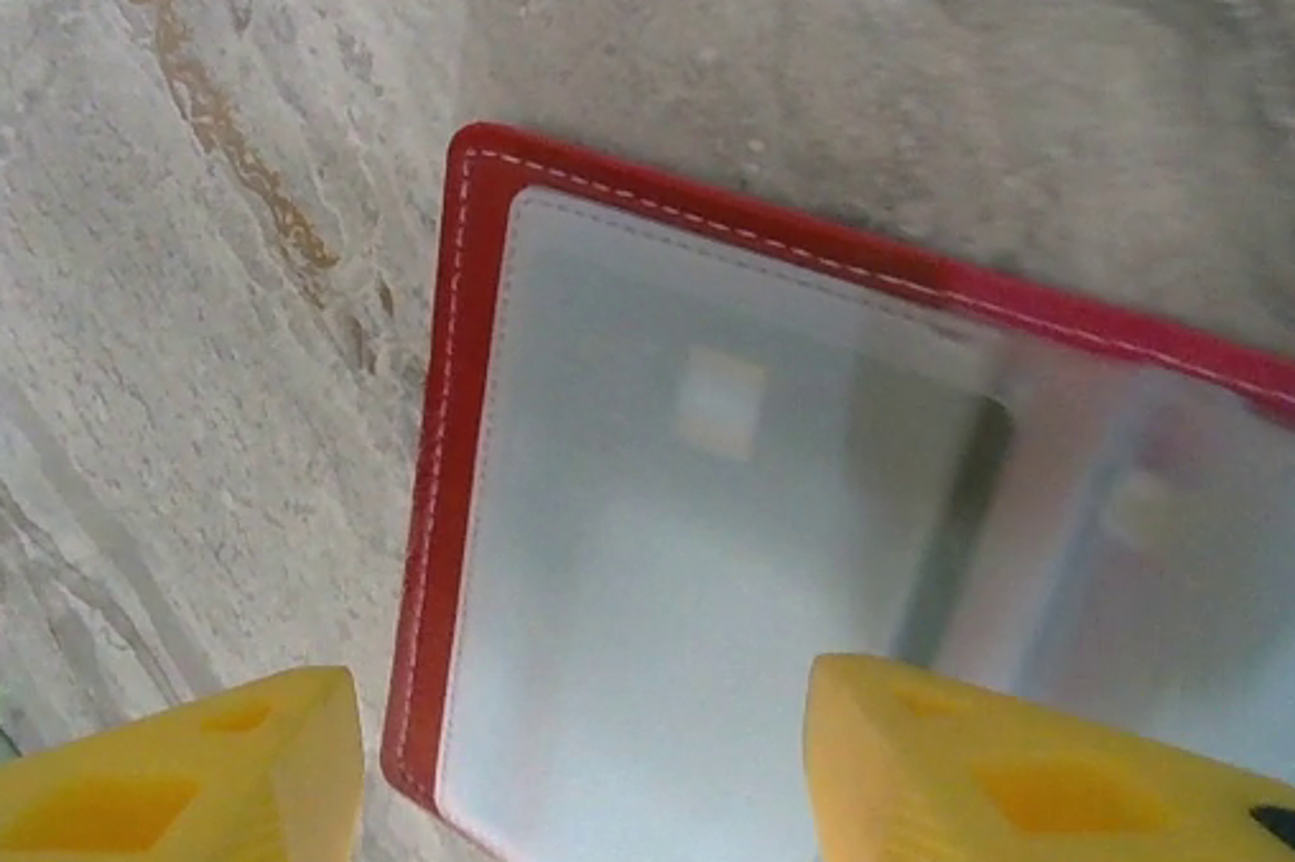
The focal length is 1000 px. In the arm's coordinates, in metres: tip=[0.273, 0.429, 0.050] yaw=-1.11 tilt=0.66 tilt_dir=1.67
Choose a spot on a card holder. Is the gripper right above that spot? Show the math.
Card holder: at (740, 437)
Spot straight below the gripper: (729, 583)
Offset right in the picture ≈ 0.002 m
Offset up in the picture ≈ 0.018 m
Picture right, in the arm's axes = (cos(yaw), sin(yaw)) = (cos(-1.11), sin(-1.11)) = (0.445, -0.896)
Picture up, in the arm's axes = (-sin(yaw), cos(yaw)) = (0.896, 0.445)
Move = offset right · picture right + offset up · picture up = 0.002 · (0.445, -0.896) + 0.018 · (0.896, 0.445) = (0.017, 0.006) m
New position = tip + move = (0.273, 0.429) + (0.017, 0.006) = (0.290, 0.435) m
Length of the move = √(0.017² + 0.006²) = 0.018 m
Lined up (within 0.02 m)? 0.018 < 0.02, so yes
